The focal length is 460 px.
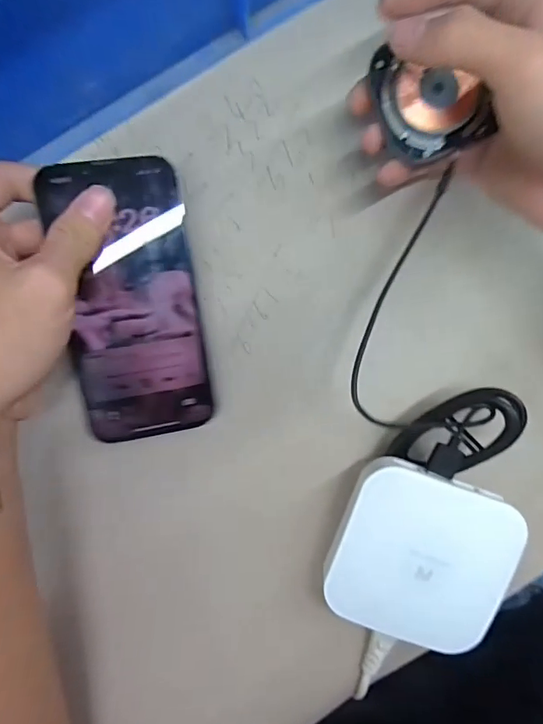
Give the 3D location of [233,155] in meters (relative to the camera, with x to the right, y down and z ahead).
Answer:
(-0.023, -0.123, 0.277)

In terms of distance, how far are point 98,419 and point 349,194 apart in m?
0.194

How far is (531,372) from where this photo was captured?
0.280 m

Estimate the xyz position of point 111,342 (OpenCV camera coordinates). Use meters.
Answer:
(-0.085, -0.010, 0.246)

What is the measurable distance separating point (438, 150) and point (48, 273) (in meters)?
0.194

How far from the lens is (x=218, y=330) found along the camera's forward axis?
10.91 inches

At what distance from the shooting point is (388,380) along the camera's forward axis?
277 millimetres

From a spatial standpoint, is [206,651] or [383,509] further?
[206,651]

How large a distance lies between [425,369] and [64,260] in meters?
0.202

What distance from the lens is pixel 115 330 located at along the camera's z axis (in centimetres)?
24.5

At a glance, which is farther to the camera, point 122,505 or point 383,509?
point 122,505

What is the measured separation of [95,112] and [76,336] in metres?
0.136

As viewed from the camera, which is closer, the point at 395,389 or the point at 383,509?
the point at 383,509

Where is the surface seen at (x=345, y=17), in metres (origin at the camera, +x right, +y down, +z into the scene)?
(0.044, -0.205, 0.275)

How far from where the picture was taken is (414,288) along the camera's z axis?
273 millimetres

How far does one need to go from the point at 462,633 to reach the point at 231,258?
243 millimetres

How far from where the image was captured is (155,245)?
244 millimetres

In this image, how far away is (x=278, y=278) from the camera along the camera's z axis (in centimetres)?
27.6

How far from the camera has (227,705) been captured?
0.263m

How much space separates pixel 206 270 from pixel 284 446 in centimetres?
11.6

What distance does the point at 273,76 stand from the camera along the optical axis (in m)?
0.278
